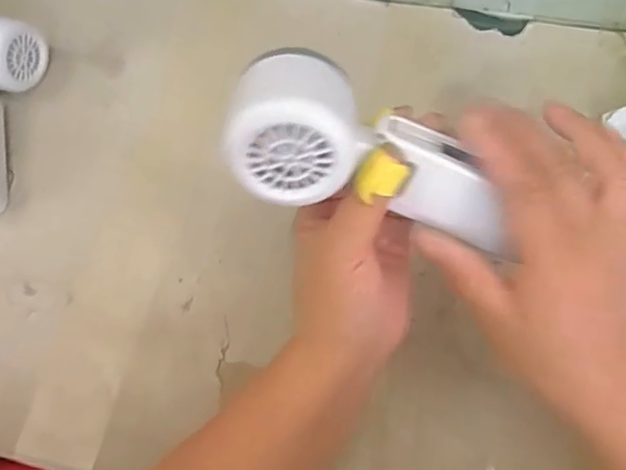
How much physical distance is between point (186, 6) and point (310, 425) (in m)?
0.366

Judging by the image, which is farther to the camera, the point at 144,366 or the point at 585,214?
the point at 144,366

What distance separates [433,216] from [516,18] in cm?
27.1

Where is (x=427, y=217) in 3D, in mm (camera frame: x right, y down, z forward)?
(56, -9, 261)

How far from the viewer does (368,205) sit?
24.8cm

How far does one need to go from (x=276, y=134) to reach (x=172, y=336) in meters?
0.217

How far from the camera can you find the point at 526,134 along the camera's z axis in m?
0.237

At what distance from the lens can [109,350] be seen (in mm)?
402

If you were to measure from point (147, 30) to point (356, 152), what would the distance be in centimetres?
31.3

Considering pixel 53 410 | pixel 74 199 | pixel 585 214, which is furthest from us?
pixel 74 199

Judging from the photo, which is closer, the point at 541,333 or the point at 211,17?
the point at 541,333

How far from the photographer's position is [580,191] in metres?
0.232

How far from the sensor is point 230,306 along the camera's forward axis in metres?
0.395

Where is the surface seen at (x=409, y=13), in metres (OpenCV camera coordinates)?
(0.084, -0.190, 0.445)

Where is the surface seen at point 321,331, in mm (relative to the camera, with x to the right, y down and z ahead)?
(5, 46, 277)

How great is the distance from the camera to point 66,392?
39.7cm

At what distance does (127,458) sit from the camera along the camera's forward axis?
1.251ft

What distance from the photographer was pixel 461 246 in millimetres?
257

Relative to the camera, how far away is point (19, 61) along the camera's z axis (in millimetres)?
452

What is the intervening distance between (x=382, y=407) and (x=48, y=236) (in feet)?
0.906

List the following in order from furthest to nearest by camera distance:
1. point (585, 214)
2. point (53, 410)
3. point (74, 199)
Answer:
point (74, 199) → point (53, 410) → point (585, 214)

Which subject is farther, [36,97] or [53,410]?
[36,97]

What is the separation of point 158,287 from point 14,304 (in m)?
0.103
